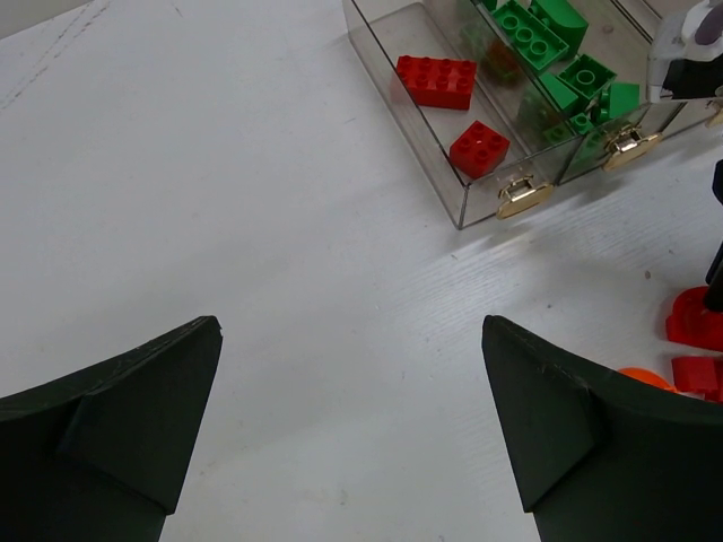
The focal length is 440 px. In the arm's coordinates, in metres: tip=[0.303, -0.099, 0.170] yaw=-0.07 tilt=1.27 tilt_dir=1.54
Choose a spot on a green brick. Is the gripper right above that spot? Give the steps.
Green brick: at (558, 16)
Where the gripper would land: (387, 388)
Offset right in the image: about 0.141 m
Offset up in the image: about 0.271 m
Image right, in the arm's axes = (cos(yaw), sin(yaw)) = (cos(-0.07), sin(-0.07)) = (0.998, -0.070)
Image up, in the arm's axes = (-sin(yaw), cos(yaw)) = (0.070, 0.998)
Move = offset right * image right + offset up * image up = 0.141 * (0.998, -0.070) + 0.271 * (0.070, 0.998) = (0.160, 0.261) m
Goal = tip + move = (0.303, -0.099) + (0.160, 0.261) = (0.463, 0.162) m
Length of the move = sqrt(0.160^2 + 0.261^2) = 0.306 m
Lined up (within 0.02 m)? 0.306 >= 0.02, so no
